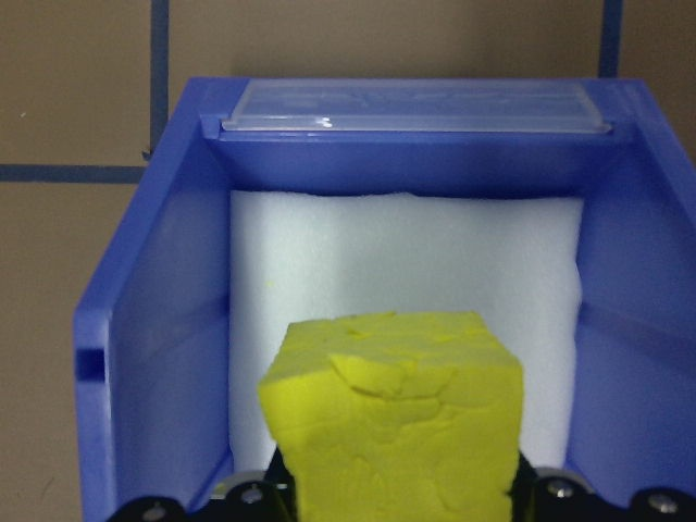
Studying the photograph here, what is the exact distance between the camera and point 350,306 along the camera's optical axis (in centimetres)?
27.1

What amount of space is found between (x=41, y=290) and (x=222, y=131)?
16.8 cm

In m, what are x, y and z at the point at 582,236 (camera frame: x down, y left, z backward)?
(-0.013, -0.122, -0.268)

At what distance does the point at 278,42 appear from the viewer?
28.9 cm

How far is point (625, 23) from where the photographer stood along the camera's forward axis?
0.279m

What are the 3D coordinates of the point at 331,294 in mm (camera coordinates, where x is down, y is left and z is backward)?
(18, 12, -271)

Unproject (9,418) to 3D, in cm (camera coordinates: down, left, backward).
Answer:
(10.0, 21.9, -32.0)

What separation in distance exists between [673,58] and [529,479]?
26.5 centimetres

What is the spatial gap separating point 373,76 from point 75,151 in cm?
18.4

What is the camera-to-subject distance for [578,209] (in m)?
0.267

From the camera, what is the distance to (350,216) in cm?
26.9

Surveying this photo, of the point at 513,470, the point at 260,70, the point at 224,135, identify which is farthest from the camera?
the point at 260,70

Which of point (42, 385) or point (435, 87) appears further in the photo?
point (42, 385)

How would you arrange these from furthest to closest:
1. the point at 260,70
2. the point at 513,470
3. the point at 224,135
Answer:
the point at 260,70
the point at 224,135
the point at 513,470

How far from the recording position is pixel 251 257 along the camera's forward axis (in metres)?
0.273

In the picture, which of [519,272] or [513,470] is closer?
[513,470]

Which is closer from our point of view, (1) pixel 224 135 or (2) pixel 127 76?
(1) pixel 224 135

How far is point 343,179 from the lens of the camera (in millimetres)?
264

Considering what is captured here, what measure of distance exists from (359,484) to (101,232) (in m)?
0.252

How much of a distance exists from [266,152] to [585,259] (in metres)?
0.174

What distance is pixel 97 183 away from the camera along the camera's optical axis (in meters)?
0.302

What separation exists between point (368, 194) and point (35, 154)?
0.673 feet

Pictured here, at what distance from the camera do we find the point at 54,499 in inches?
12.79
